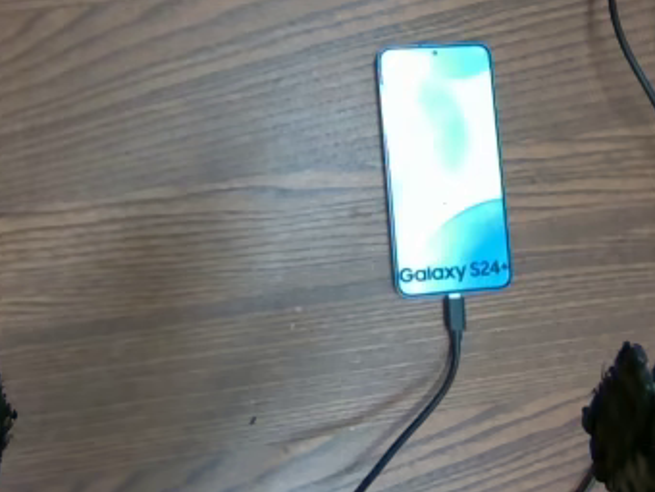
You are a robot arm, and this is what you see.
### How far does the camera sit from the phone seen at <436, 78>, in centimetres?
40 cm, roughly.

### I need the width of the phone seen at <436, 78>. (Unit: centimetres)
roughly 7 cm

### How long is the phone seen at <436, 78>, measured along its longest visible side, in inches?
I'd put the phone seen at <436, 78> at 6 in.

